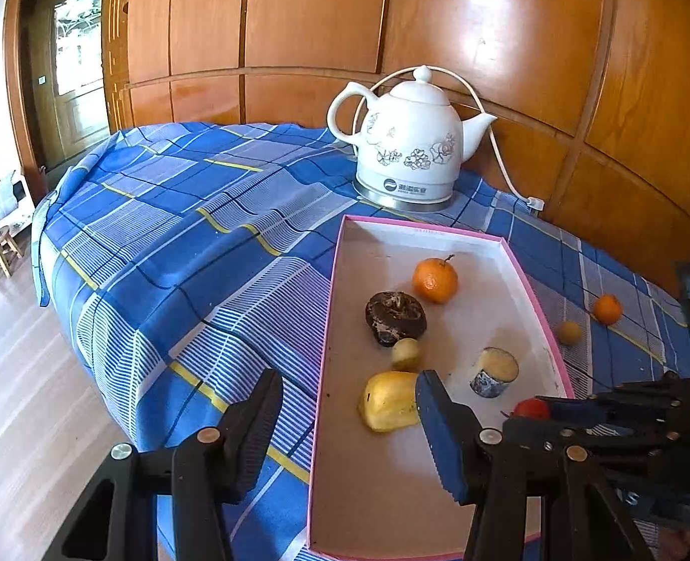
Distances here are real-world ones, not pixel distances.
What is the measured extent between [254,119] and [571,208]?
761 millimetres

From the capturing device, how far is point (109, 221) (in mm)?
354

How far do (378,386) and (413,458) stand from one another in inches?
2.11

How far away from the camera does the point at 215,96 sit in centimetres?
71.6

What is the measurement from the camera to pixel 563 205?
453mm

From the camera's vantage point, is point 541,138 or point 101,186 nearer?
point 541,138

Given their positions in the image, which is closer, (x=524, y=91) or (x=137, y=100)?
(x=524, y=91)

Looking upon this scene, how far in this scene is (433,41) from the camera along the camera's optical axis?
0.410 meters

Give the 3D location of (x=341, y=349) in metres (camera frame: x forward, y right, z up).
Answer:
(0.229, -0.003, -0.052)

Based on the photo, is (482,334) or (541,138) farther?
(541,138)

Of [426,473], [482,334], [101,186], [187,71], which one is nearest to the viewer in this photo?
[426,473]

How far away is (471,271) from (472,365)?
12.5 cm

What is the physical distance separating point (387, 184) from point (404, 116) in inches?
3.75

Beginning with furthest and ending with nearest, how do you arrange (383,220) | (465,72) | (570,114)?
(465,72) > (570,114) > (383,220)

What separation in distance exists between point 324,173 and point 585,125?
18.25 inches

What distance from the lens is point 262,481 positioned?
157mm

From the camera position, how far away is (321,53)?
0.520m

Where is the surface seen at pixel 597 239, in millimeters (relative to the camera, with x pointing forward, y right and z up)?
(438, 480, 85)

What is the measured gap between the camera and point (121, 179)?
46.9 cm

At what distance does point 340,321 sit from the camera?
24.8 cm

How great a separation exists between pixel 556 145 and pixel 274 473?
1.954ft

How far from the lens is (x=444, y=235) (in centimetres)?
32.9

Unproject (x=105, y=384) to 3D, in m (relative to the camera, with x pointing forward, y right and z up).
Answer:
(0.201, -0.213, -0.089)
